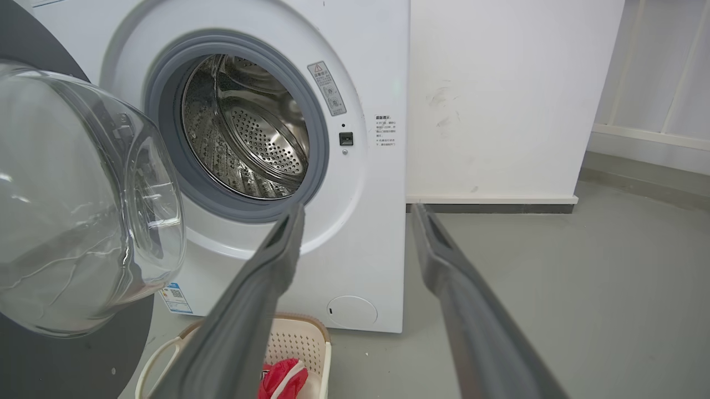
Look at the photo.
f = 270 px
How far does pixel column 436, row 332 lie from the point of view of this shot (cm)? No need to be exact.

66 cm

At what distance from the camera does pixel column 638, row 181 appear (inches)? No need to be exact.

45 in

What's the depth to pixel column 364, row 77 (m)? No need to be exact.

0.39 m

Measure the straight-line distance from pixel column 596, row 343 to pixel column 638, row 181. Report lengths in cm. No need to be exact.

98 cm

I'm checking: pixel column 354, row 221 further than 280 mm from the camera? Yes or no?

yes

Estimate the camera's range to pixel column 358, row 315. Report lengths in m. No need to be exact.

0.62 m

